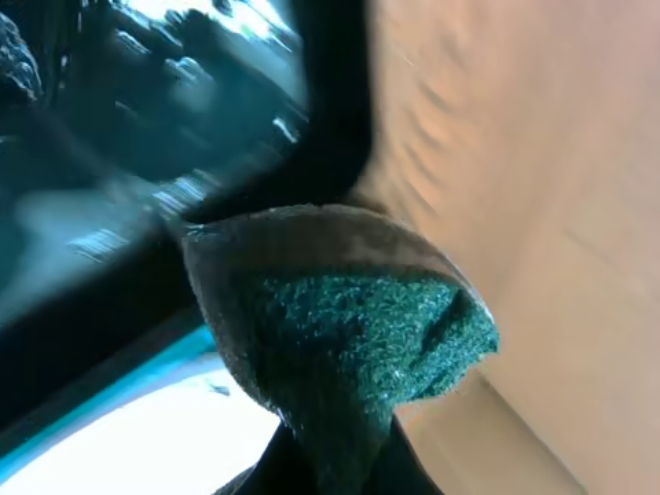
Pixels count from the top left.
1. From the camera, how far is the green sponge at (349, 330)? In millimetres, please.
~70mm.
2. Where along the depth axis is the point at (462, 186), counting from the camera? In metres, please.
~0.308m.
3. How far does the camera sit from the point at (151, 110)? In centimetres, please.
~13.0cm.
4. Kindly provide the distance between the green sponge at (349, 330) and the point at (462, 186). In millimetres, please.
~260mm.
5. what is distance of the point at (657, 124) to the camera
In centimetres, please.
~40.9cm.
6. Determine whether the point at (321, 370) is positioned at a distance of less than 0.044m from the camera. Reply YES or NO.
NO.
